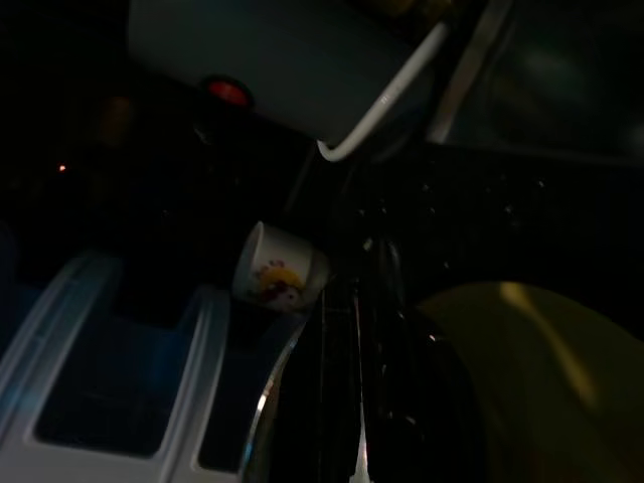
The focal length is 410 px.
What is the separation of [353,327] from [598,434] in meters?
0.092

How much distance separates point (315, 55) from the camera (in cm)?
33.1

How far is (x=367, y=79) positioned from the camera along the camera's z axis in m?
0.347

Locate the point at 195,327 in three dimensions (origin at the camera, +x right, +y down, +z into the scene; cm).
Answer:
(-10.6, 7.5, 33.5)

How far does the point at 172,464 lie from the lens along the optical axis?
27.7cm

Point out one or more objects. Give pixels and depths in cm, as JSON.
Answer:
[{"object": "small white printed cup", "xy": [277, 273], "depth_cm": 40.8}]

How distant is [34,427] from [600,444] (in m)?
0.298

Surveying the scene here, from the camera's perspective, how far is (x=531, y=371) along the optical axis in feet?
0.439

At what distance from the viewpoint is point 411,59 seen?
0.319 metres

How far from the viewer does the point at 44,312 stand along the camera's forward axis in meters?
0.281

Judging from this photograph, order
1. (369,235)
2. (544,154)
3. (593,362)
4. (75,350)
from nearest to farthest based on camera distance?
1. (593,362)
2. (544,154)
3. (75,350)
4. (369,235)

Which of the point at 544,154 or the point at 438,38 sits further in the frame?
the point at 438,38

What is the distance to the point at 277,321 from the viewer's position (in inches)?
18.17

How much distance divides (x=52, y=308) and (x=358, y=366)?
28.9cm

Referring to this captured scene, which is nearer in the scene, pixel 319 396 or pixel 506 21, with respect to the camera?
pixel 319 396

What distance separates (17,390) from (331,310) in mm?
270

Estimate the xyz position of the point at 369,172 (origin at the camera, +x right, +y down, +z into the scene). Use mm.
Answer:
(48, -67, 434)

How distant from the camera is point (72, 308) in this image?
11.58 inches
